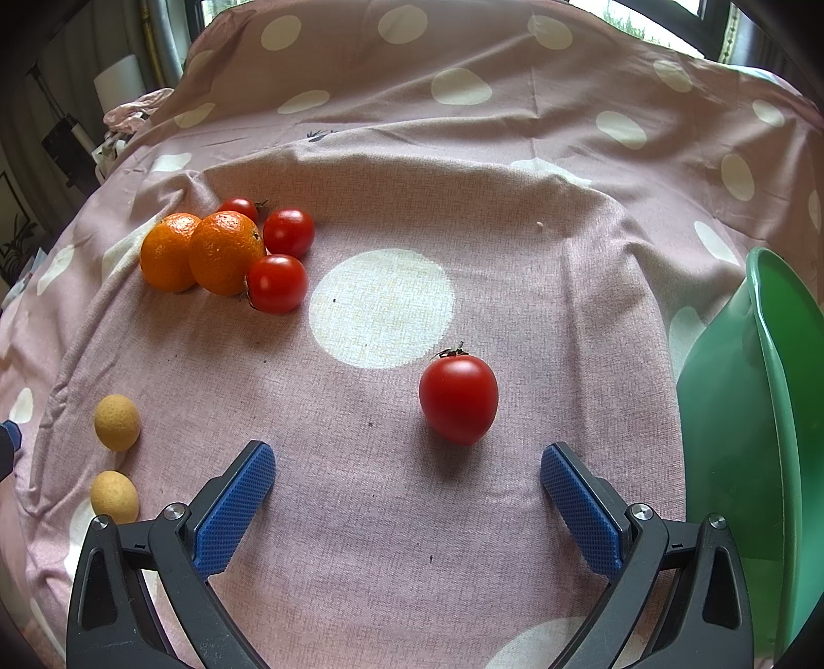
Toward the lone cherry tomato at column 458, row 399, the pink polka-dot cloth at column 515, row 216 must move in the image in this vertical direction: down.
toward the lone cherry tomato at column 458, row 399, the camera-relative depth direction for the pink polka-dot cloth at column 515, row 216: closer
